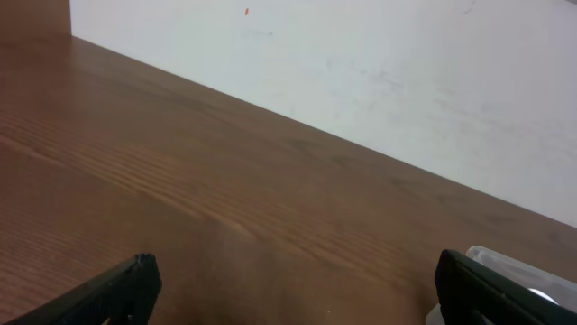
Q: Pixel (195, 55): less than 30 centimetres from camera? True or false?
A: False.
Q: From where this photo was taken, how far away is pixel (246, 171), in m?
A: Around 0.421 metres.
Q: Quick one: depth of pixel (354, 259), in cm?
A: Around 34.4 centimetres.
